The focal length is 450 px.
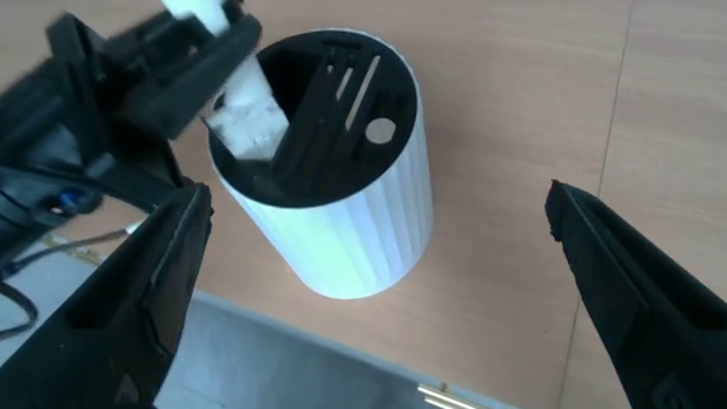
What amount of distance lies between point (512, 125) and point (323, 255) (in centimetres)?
29.3

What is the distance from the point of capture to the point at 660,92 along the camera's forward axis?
0.507 metres

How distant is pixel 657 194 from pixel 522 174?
0.130m

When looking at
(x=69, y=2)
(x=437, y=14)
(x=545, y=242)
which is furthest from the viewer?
(x=69, y=2)

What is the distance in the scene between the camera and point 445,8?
622 mm

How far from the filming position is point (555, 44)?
0.561 meters

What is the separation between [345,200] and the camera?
290 millimetres

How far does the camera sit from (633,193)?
1.500ft

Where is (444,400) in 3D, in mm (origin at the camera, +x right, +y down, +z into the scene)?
(73, 177, 404)

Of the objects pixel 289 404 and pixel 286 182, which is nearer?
pixel 286 182

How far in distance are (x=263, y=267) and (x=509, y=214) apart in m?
0.268

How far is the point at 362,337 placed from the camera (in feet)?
1.431

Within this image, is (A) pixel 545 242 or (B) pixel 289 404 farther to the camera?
(B) pixel 289 404

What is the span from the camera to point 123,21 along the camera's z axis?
747 mm

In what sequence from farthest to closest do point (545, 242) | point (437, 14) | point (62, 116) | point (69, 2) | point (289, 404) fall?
point (289, 404)
point (69, 2)
point (437, 14)
point (545, 242)
point (62, 116)

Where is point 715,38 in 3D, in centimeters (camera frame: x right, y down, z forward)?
(40.8, -19.3, 52.8)

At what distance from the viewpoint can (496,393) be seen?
39.5 centimetres

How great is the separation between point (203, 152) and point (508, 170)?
1.229 feet

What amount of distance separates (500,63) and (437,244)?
0.833ft

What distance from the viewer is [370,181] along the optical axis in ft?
0.956

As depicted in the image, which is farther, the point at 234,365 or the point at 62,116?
the point at 234,365

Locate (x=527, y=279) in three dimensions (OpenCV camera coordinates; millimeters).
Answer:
(158, 73, 435)

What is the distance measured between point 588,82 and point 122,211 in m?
0.585
